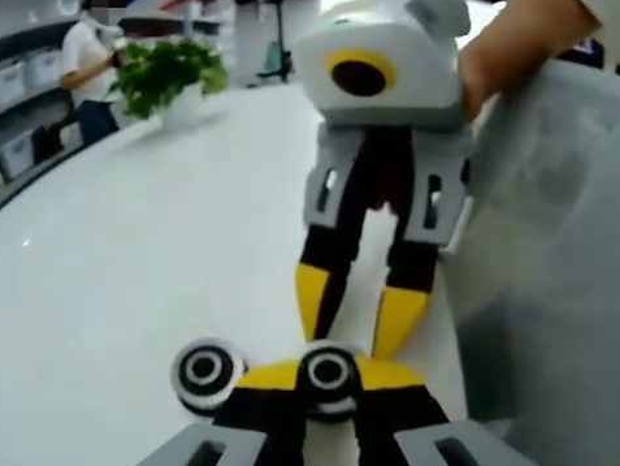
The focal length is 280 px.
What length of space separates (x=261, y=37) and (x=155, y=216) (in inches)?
197.33

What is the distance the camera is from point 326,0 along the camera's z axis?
361.6 centimetres

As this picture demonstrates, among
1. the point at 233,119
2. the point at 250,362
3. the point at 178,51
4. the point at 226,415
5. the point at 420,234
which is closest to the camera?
the point at 226,415

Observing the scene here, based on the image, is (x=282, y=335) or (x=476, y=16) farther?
(x=476, y=16)

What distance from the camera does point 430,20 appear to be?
0.269ft

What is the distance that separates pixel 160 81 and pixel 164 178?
1.303 ft

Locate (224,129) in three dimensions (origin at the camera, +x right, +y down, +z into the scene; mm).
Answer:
(-214, -255, 632)

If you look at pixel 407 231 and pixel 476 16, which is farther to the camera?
pixel 476 16

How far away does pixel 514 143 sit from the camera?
17.4cm

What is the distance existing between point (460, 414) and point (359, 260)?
0.445ft

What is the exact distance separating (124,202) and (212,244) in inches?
8.56

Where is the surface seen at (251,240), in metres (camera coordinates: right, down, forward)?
(-0.053, 0.006, 0.245)

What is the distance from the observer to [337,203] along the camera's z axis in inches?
5.77

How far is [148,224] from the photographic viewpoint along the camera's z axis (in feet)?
0.93

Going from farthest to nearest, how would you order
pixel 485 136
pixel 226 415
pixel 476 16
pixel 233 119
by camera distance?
pixel 476 16 > pixel 233 119 > pixel 485 136 > pixel 226 415

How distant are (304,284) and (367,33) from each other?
123 millimetres

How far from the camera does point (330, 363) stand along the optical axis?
124 millimetres

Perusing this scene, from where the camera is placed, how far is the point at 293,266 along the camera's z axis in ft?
0.70

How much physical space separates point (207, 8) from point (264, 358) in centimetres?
431.2

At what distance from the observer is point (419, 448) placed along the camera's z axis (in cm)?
4.7

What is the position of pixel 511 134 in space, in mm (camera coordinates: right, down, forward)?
(168, -83, 177)

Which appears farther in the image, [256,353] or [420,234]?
[256,353]

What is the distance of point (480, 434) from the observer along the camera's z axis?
47 mm
